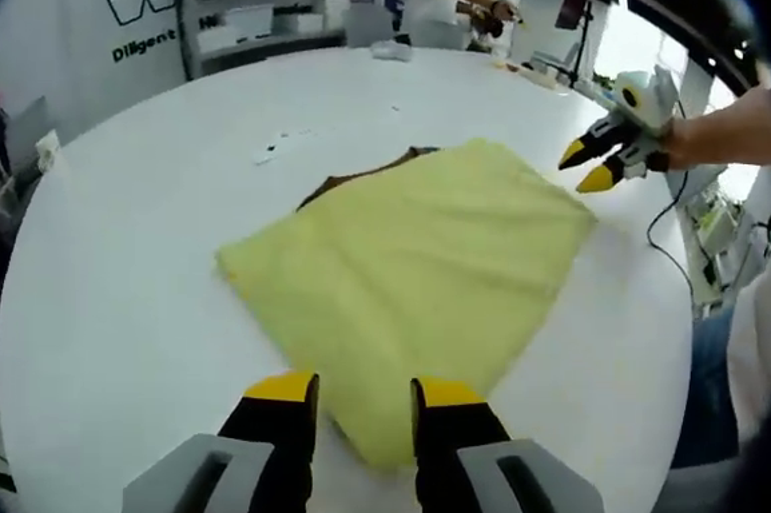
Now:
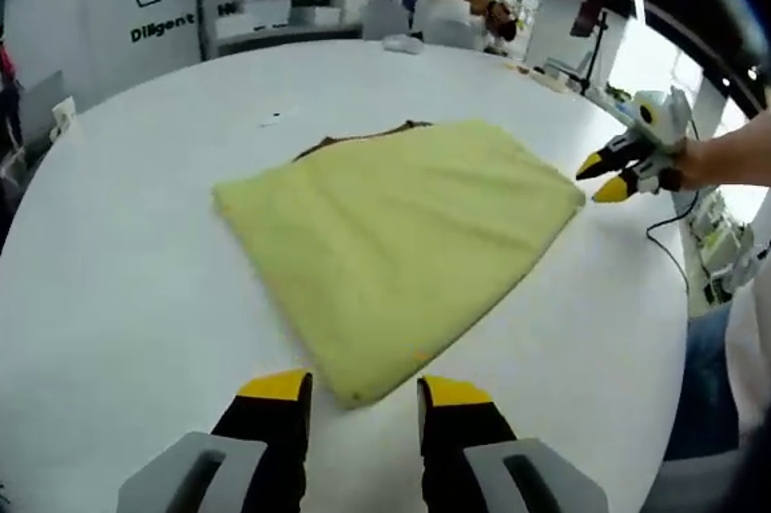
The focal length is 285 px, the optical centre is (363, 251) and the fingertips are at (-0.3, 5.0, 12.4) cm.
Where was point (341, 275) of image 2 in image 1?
[356, 341]
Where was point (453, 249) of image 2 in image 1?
[470, 304]
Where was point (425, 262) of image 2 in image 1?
[444, 322]
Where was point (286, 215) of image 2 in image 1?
[295, 278]
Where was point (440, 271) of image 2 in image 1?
[459, 332]
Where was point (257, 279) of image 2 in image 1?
[270, 349]
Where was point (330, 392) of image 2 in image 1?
[350, 450]
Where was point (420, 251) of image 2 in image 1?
[438, 311]
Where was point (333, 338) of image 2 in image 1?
[353, 406]
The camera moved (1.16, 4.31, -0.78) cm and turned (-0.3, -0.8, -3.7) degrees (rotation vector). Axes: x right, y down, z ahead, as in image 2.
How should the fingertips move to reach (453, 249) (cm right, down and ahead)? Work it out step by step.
Match in image 1: (470, 304)
Lens distortion: small
Corrected for the turn = (470, 304) rotated by (0.3, 0.8, 3.7) degrees = (471, 310)
Disparity in y = 310 - 249 = 61 px
Pixels from centre = 310 - 251 = 59 px
Depth = (focal length * move down - pixels from centre * move ahead) / disparity = (285 * 4.31 - 59 * (-0.78)) / 61 = (1228.35 - (-46.02)) / 61 = 1274.37 / 61 = 20.9 cm
Right of the camera: about 6.9 cm
Down from the camera: about -0.2 cm
Offset = (right, down, depth) - fingertips = (6.9, -0.2, 20.9) - (-0.3, 5.0, 12.4) = (7.2, -5.2, 8.5) cm
If I closed now, would that point be between the fingertips? no
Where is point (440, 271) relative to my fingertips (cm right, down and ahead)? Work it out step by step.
Match in image 1: (459, 332)
Lens distortion: too large to triangulate
Depth by eye: about 18.7 cm
Right of the camera: about 5.2 cm
Down from the camera: about 1.4 cm
Offset = (right, down, depth) - fingertips = (5.2, 1.4, 18.7) - (-0.3, 5.0, 12.4) = (5.5, -3.6, 6.3) cm
If I closed now, would that point be between the fingertips? no
